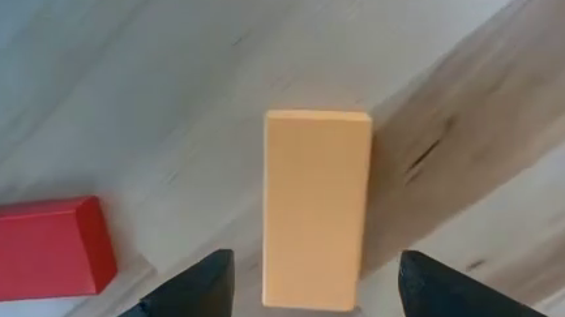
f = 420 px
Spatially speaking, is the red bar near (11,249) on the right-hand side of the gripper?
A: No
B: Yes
A
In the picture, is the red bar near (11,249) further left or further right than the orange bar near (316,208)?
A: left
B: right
A
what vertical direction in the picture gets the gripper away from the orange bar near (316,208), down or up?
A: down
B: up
A
